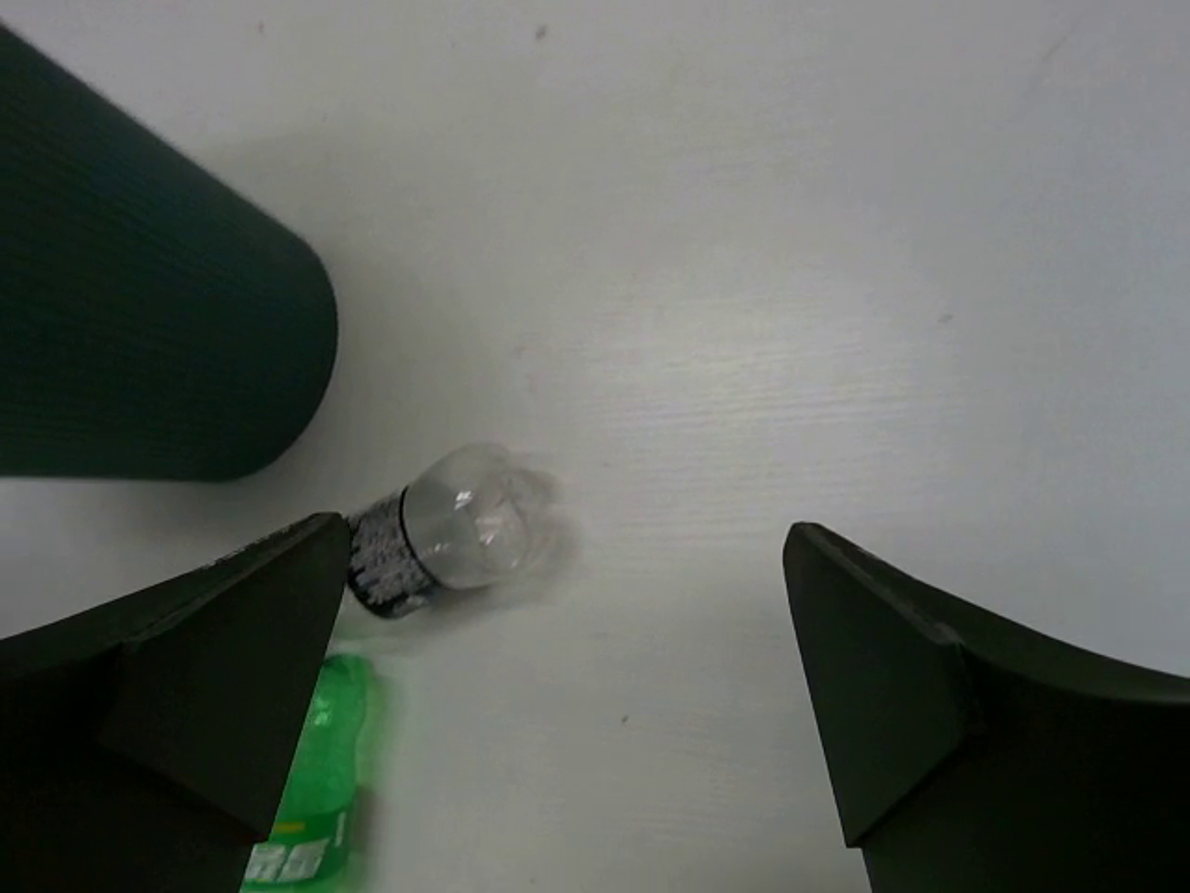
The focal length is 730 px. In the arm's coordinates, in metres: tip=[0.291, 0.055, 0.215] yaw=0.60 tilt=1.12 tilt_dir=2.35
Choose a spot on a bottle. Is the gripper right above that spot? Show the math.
Bottle: at (460, 529)
Where the gripper would land: (726, 576)
Gap right in the image ≈ -0.108 m
Gap up in the image ≈ 0.018 m
Image right, in the arm's axes = (cos(yaw), sin(yaw)) = (cos(0.60), sin(0.60)) = (0.825, 0.565)
Image up, in the arm's axes = (-sin(yaw), cos(yaw)) = (-0.565, 0.825)
Move = gap right × image right + gap up × image up = -0.108 × (0.825, 0.565) + 0.018 × (-0.565, 0.825) = (-0.099, -0.046) m
New position = tip + move = (0.291, 0.055) + (-0.099, -0.046) = (0.192, 0.009) m
Distance to move = √((-0.099)² + (-0.046)²) = 0.109 m
Lined up (within 0.02 m)? 0.109 ≥ 0.02, so no
